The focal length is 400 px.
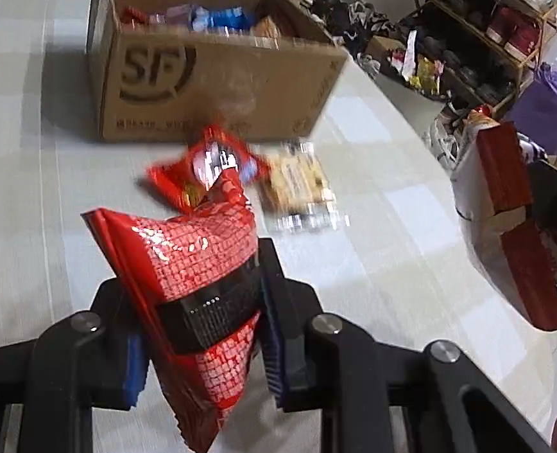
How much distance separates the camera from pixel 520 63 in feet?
4.526

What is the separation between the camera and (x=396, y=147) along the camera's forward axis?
518 mm

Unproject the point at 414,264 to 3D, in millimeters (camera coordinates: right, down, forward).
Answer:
(144, 44, 398)

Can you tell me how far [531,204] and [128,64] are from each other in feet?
0.933

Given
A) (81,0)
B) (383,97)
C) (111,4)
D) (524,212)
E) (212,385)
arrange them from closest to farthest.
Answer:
(212,385)
(524,212)
(111,4)
(81,0)
(383,97)

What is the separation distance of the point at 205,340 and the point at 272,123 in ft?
1.080

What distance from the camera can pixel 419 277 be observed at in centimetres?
38.9

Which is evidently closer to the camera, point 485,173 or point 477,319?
point 485,173

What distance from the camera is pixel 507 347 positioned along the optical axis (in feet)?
1.246

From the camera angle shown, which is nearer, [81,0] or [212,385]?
[212,385]

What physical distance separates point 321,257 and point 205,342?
0.898 feet

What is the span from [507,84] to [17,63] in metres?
1.874

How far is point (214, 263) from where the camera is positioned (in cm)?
9.4

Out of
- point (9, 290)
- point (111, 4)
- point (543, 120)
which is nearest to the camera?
point (9, 290)

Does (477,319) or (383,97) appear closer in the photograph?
(477,319)

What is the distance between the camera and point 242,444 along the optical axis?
9.35 inches

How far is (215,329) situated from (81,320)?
0.030 m

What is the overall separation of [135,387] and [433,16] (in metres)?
2.217

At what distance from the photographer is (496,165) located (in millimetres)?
155

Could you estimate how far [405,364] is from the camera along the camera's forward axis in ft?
0.264

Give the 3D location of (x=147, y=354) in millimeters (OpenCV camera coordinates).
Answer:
(-30, 32, 88)

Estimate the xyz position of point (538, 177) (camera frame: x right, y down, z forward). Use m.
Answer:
(0.119, -0.015, 0.149)

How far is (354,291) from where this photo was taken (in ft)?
1.141
